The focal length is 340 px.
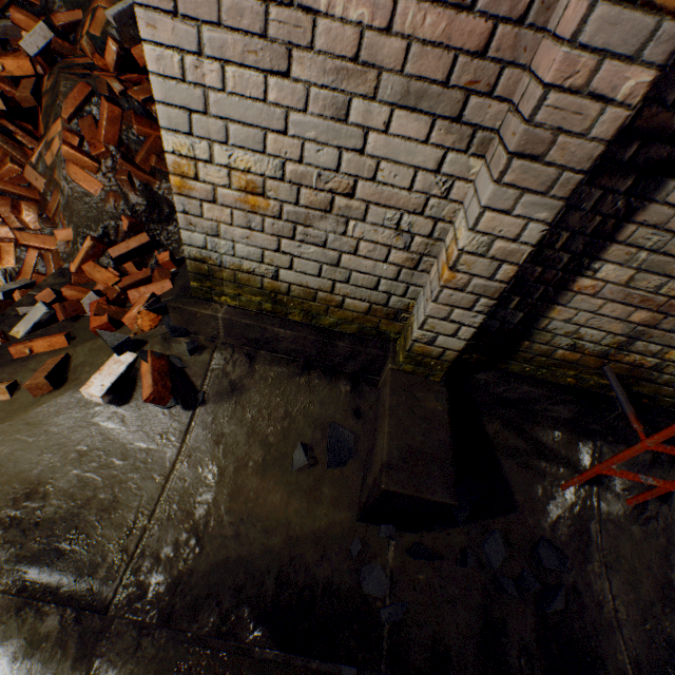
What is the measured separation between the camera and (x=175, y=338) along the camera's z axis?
2.12 meters

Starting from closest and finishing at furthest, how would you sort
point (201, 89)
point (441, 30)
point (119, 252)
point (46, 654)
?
point (441, 30), point (201, 89), point (46, 654), point (119, 252)

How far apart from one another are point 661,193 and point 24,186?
4.20 m

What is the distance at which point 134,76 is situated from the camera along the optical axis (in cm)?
273

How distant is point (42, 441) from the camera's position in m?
1.86

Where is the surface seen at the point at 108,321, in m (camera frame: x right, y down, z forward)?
(-1.52, -0.11, 2.23)

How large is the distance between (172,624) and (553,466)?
2.23 metres

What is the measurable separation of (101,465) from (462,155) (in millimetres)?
2314

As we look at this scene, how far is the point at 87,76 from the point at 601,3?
3.40 m

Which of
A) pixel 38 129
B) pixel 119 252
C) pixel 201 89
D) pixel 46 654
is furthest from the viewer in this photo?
pixel 38 129

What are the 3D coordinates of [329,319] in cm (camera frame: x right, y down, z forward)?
(-5, -11, 204)

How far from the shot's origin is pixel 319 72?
118 cm

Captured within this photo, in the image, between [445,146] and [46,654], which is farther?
[46,654]

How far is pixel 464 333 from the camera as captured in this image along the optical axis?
1.67m

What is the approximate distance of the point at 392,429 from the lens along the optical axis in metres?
1.70

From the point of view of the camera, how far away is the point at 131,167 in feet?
8.92

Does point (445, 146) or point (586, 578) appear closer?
point (445, 146)

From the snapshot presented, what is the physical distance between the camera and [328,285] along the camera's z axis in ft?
6.08

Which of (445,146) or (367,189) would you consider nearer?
(445,146)

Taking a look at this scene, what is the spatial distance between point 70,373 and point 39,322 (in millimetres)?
596

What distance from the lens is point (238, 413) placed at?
80.2 inches

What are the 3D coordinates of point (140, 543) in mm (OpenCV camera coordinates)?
(-973, 1020, 1670)

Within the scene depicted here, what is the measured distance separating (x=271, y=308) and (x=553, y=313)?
5.10 feet
